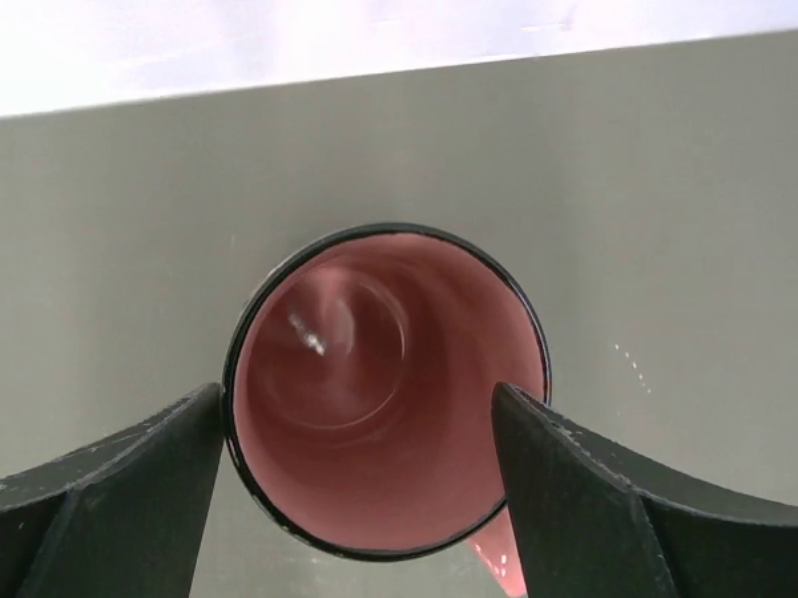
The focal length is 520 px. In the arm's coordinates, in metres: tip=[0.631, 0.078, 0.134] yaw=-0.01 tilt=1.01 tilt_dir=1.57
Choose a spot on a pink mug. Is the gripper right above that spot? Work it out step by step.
Pink mug: at (374, 344)
Where the gripper would land: (365, 393)
Offset right in the picture: about 0.004 m
Offset up in the picture: about 0.021 m
Picture right, in the arm's axes = (cos(yaw), sin(yaw)) = (cos(-0.01), sin(-0.01)) = (1.000, -0.010)
Picture up, in the arm's axes = (-sin(yaw), cos(yaw)) = (0.010, 1.000)
Move = offset right * picture right + offset up * picture up = 0.004 * (1.000, -0.010) + 0.021 * (0.010, 1.000) = (0.004, 0.021) m
New position = tip + move = (0.631, 0.078) + (0.004, 0.021) = (0.635, 0.099) m
Distance to move = sqrt(0.004^2 + 0.021^2) = 0.021 m
Lined up (within 0.02 m)? 0.021 >= 0.02, so no
